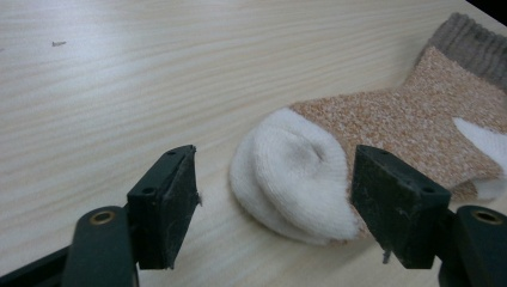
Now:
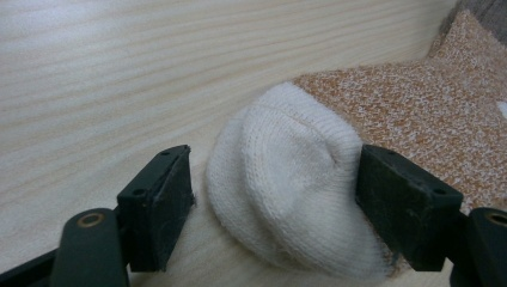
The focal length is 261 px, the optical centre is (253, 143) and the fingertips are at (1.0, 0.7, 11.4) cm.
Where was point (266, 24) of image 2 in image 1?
[270, 66]
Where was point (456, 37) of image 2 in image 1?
[423, 69]
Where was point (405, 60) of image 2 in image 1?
[378, 89]
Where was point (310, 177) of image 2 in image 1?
[303, 170]
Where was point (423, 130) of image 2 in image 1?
[389, 140]
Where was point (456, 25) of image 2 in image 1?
[424, 59]
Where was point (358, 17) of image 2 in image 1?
[344, 56]
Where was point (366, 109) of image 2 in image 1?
[345, 125]
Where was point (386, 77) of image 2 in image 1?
[360, 102]
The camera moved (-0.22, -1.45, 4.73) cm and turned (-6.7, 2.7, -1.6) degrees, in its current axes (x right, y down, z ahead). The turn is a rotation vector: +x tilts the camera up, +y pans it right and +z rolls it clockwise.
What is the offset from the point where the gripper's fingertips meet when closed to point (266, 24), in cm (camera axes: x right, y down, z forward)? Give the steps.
In image 1: (270, 66)
Lens distortion: small
With the camera's turn undone = (270, 66) rotated by (6.7, -2.7, 1.6) degrees = (261, 32)
Shift in y = 32 − 24 = 8 px, too small to triangulate
Depth ≈ 17.3 cm
Right of the camera = (x − centre x) × depth ÷ focal length = (266 − 253) × 17.3 ÷ 261 = 0.9 cm
Down from the camera = (y − centre y) × depth ÷ focal length = (24 − 143) × 17.3 ÷ 261 = -7.9 cm
From the fingertips = (right, down, depth) − fingertips = (0.9, -7.9, 17.3) − (1.0, 0.7, 11.4) = (-0.1, -8.6, 5.9) cm
Would the fingertips close on that exact spot? no
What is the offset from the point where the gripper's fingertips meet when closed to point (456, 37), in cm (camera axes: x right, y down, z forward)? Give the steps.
In image 1: (423, 69)
Lens distortion: small
With the camera's turn undone = (423, 69) rotated by (6.7, -2.7, 1.6) degrees = (415, 42)
Shift in x = 415 − 456 = -41 px
Pixels from centre = 415 − 253 = 162 px
Depth = (focal length × move right − pixels from centre × move ahead) ÷ shift = (261 × (-0.22) − 162 × 4.73) ÷ (-41) = (-57.42 − 766.26) ÷ (-41) = -823.68 ÷ (-41) = 20.1 cm
Right of the camera ≈ 15.8 cm
Down from the camera ≈ -8.3 cm
From the fingertips = (right, down, depth) − fingertips = (15.8, -8.3, 20.1) − (1.0, 0.7, 11.4) = (14.8, -9.0, 8.7) cm
Would the fingertips close on that exact spot? no
